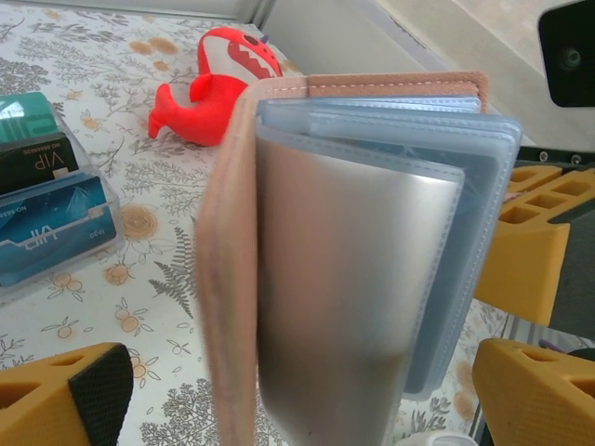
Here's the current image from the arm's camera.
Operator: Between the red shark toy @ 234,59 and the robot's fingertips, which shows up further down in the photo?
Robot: The robot's fingertips.
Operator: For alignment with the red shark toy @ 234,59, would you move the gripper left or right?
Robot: Left.
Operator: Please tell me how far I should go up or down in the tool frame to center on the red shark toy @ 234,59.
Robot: 62 millimeters up.
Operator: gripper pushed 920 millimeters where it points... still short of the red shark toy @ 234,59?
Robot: No.
